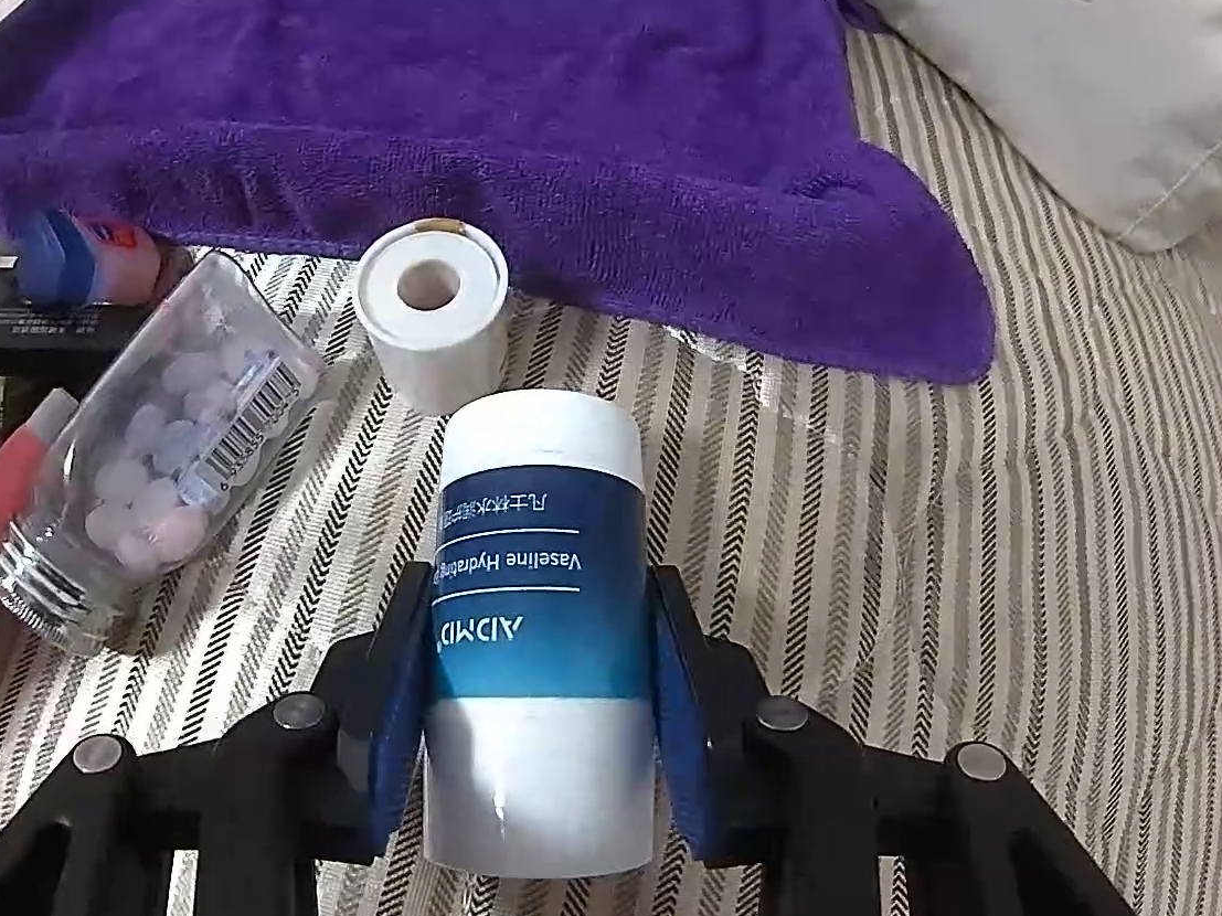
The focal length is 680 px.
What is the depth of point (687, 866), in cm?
10.0
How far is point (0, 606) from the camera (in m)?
0.118
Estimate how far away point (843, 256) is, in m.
0.126
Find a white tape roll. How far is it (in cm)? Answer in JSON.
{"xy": [431, 290], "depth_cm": 13.1}
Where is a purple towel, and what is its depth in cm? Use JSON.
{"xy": [596, 71], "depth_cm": 19.6}
